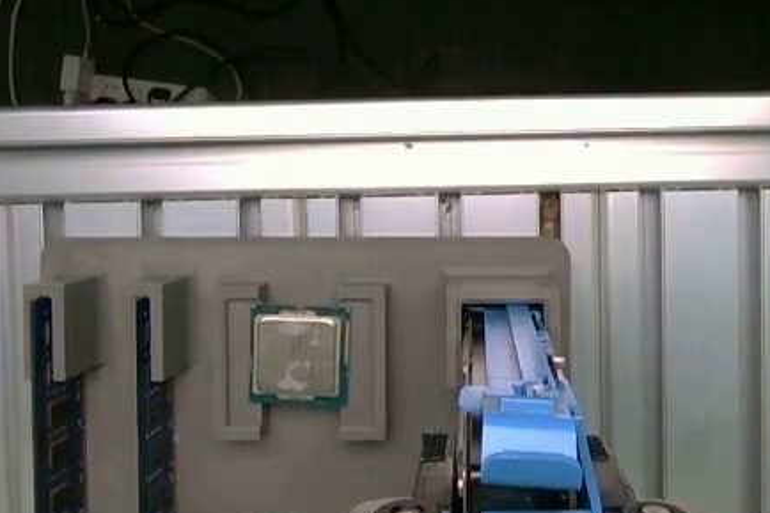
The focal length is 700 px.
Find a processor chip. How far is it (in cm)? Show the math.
Position in the image: (297, 343)
Edge pixels: (297, 399), (300, 307)
Span in the image = sqrt((300 - 297)**2 + (399 - 307)**2) = 92 px
Actual span ~ 3.5 cm
Distance from the camera = focal length * actual span / span in the image = 700 * 3.5 / 92 = 26.6 cm
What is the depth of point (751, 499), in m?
0.285
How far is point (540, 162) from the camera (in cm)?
28.3
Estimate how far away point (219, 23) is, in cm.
111.9
